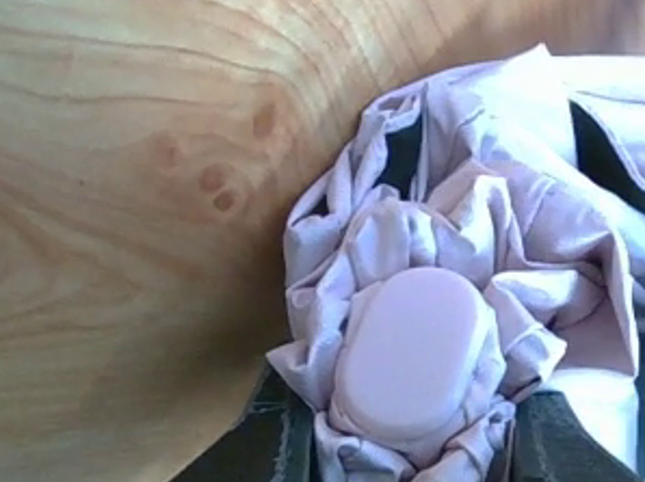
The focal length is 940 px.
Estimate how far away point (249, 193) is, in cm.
12.5
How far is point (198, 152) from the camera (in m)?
0.110
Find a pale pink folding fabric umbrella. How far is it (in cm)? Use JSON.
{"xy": [423, 355], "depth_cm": 11.6}
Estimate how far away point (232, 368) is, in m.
0.143
